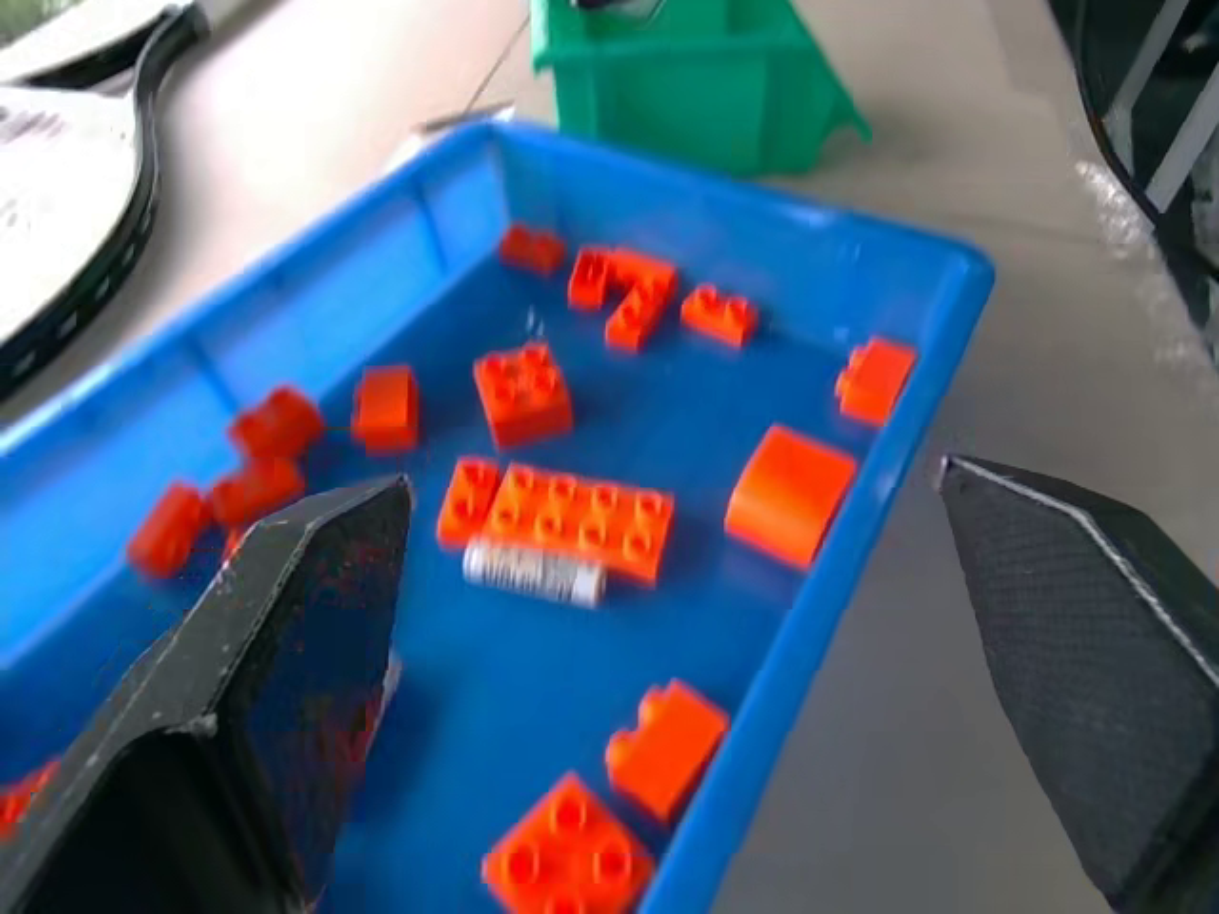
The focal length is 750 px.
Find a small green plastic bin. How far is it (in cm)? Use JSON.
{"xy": [637, 75], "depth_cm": 32.9}
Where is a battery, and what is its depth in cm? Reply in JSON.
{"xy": [536, 572], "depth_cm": 22.1}
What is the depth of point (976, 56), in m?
0.458
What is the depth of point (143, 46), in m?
0.476
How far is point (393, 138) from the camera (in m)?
0.410
